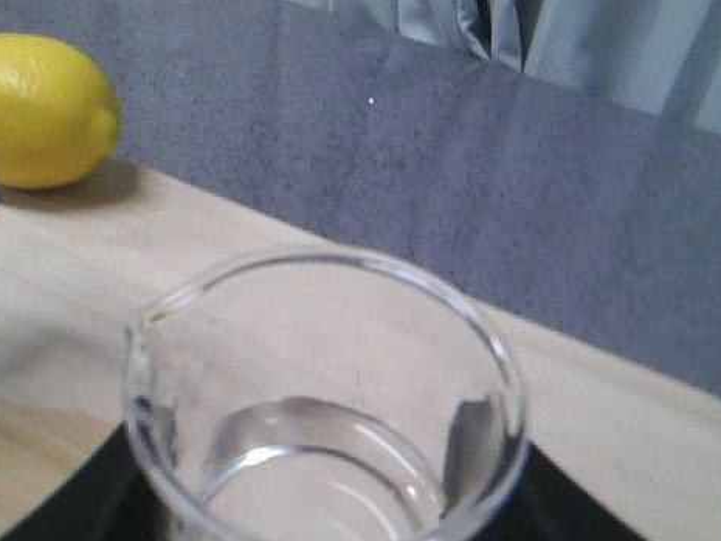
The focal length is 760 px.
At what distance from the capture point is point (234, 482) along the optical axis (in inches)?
5.87

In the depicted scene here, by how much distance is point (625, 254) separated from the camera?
40.9 centimetres

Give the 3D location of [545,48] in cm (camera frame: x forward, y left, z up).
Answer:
(58.5, -14.0, 16.9)

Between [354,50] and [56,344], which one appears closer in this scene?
[56,344]

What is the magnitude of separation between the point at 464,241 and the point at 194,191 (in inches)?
5.50

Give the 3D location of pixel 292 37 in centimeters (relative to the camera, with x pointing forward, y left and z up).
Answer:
(59.9, 5.4, 18.5)

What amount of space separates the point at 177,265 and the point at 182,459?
19.2 centimetres

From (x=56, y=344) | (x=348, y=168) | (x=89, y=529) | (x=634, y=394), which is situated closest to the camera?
(x=89, y=529)

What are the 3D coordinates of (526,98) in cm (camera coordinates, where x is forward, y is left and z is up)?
(56.3, -12.1, 12.6)

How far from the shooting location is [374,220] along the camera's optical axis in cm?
39.9

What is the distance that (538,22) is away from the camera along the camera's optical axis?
58.0cm

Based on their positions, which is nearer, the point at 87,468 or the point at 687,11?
the point at 87,468

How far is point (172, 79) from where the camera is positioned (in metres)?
0.504

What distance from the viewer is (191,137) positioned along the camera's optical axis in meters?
0.443

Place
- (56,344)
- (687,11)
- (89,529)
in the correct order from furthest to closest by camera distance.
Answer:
1. (687,11)
2. (56,344)
3. (89,529)

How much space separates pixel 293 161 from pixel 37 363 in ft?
0.707

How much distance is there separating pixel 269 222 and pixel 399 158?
13.8 centimetres

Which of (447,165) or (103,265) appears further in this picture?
(447,165)

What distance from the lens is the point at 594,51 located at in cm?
58.0

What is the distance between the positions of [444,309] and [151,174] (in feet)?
0.915

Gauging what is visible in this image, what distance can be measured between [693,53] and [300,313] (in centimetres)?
52.8

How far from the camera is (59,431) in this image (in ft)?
0.777

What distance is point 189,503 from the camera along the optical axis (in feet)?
0.291
